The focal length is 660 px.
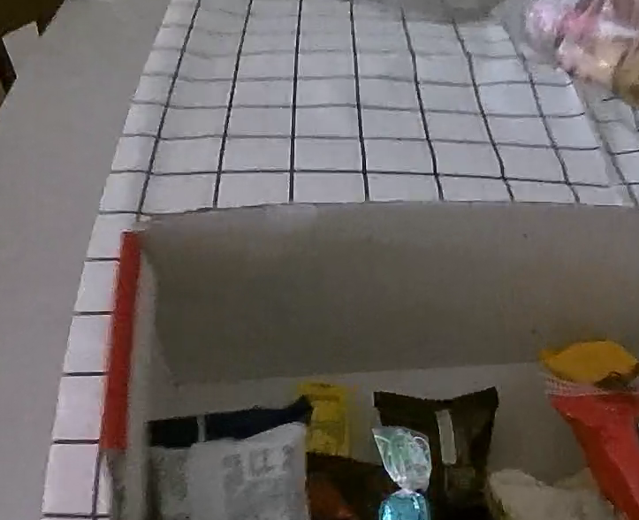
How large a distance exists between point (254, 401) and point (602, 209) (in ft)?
0.600

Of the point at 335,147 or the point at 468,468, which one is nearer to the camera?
the point at 468,468

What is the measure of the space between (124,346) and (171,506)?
0.185 feet

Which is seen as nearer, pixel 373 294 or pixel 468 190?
pixel 373 294

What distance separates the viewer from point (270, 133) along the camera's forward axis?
45.9 cm

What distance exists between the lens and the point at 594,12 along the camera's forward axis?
1.614 feet

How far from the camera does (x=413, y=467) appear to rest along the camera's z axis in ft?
0.497

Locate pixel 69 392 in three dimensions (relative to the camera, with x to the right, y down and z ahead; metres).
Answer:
(-0.129, 0.062, 0.318)

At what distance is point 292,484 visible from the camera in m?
0.206

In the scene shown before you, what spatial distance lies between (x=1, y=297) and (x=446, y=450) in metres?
0.270

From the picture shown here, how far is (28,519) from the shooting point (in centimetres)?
27.5

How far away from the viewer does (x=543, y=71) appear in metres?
0.522

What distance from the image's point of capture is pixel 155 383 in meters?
0.253

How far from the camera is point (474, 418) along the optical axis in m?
0.277

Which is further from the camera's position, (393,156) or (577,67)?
(577,67)

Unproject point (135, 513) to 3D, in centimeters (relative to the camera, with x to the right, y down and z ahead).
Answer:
(-6.0, 7.7, 19.2)

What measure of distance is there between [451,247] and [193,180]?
21.0cm

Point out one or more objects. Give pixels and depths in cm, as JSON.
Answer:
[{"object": "white pouch", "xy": [232, 505], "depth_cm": 20.4}, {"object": "yellow packet", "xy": [591, 359], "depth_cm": 27.7}]
